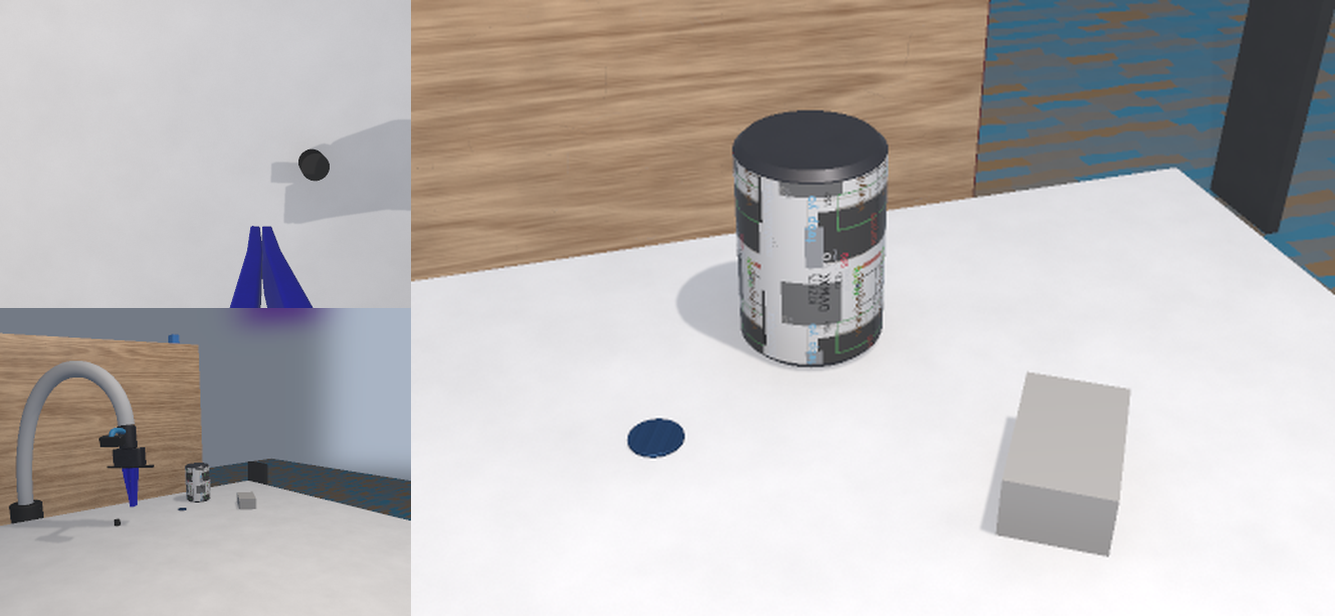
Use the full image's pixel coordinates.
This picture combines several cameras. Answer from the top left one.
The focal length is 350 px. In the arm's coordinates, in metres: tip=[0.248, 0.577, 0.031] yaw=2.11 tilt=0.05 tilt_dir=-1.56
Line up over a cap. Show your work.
Cap: at (314, 164)
Where the gripper would land: (259, 216)
Error right in the image ≈ 0.029 m
Error up in the image ≈ 0.036 m
Image right, in the arm's axes = (cos(yaw), sin(yaw)) = (cos(2.11), sin(2.11)) = (-0.513, 0.858)
Image up, in the arm's axes = (-sin(yaw), cos(yaw)) = (-0.858, -0.513)
Move = error right × image right + error up × image up = 0.029 × (-0.513, 0.858) + 0.036 × (-0.858, -0.513) = (-0.046, 0.006) m
Target = tip + move = (0.248, 0.577) + (-0.046, 0.006) = (0.202, 0.583) m
Distance to move = √((-0.046)² + 0.006²) = 0.046 m
Lined up before the move (within 0.02 m)? 0.046 ≥ 0.02, so no
